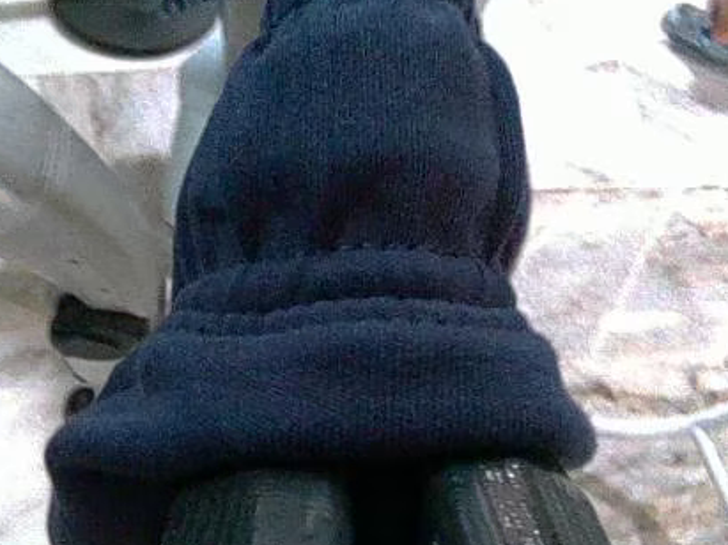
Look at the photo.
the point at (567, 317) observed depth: 1.043 metres
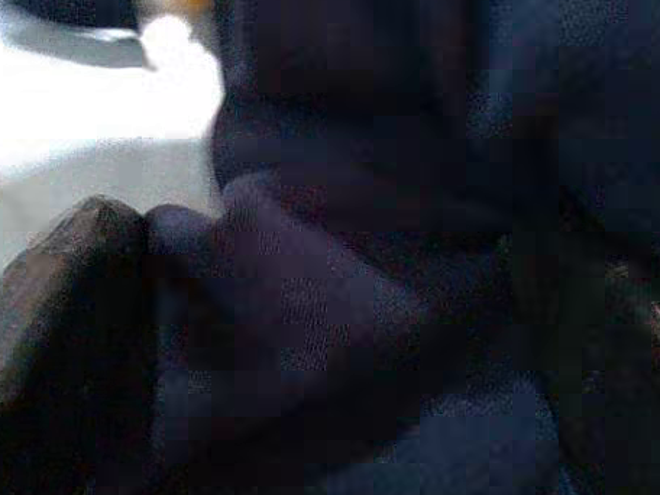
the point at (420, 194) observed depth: 0.090 metres
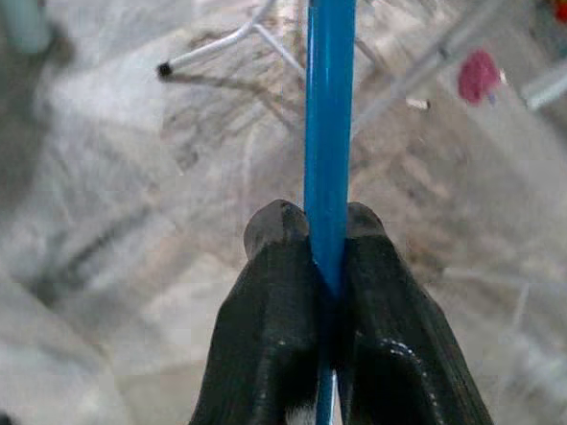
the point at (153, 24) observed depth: 0.903 metres
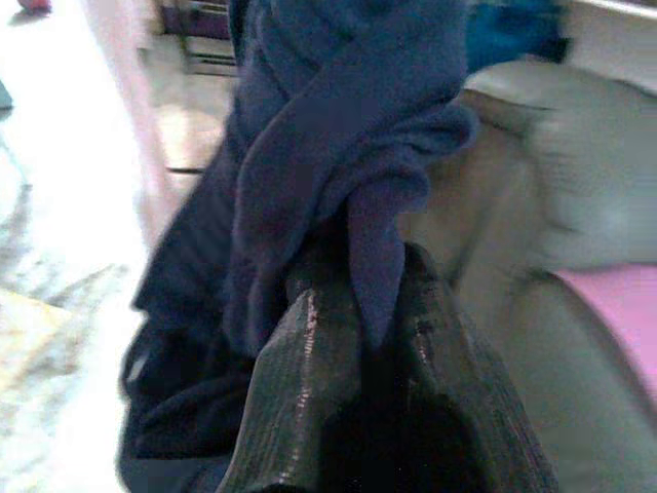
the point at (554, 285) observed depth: 0.605 metres
